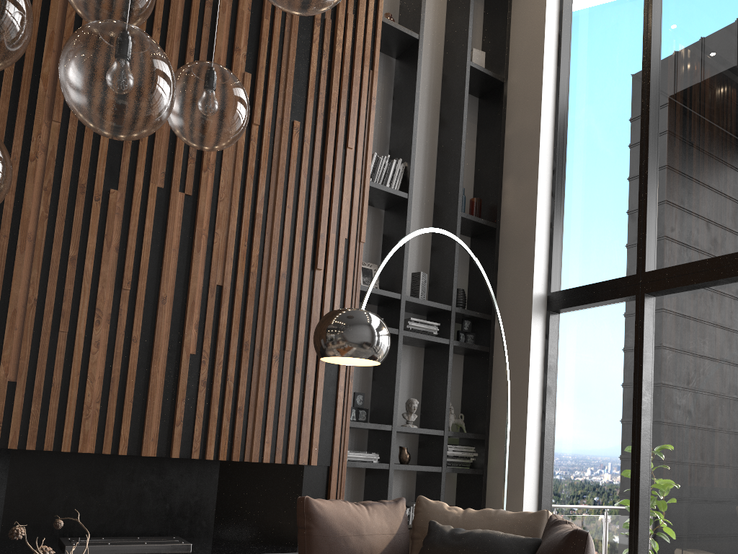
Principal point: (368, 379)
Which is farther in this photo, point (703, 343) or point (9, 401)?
point (703, 343)

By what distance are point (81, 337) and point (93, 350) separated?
9cm

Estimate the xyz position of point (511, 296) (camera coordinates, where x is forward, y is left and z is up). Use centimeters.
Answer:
(531, -120, 70)

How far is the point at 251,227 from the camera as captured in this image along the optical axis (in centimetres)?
412

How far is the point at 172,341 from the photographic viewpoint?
381cm

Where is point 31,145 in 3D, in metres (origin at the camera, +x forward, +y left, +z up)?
(3.42, 1.83, 1.27)

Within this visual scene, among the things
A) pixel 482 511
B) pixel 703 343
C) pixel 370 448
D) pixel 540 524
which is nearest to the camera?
pixel 540 524

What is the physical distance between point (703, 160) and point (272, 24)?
121 inches

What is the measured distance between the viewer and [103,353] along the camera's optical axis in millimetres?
3584

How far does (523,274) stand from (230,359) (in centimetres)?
259

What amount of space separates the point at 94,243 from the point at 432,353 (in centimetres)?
279

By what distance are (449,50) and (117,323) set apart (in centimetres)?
396

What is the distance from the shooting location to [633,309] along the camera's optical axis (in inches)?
181

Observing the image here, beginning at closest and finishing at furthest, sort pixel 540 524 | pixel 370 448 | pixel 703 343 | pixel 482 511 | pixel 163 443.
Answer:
1. pixel 540 524
2. pixel 482 511
3. pixel 163 443
4. pixel 703 343
5. pixel 370 448

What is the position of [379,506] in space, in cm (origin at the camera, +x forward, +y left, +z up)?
(341, -6, -69)

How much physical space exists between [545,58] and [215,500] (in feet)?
14.7

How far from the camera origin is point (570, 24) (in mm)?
5473

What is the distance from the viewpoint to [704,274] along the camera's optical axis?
407 centimetres

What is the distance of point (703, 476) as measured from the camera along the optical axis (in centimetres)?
402

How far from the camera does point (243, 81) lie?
412cm

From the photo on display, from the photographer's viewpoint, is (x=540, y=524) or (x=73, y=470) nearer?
(x=540, y=524)

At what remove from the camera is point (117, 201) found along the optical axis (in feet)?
12.0

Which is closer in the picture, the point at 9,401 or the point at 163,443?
the point at 9,401
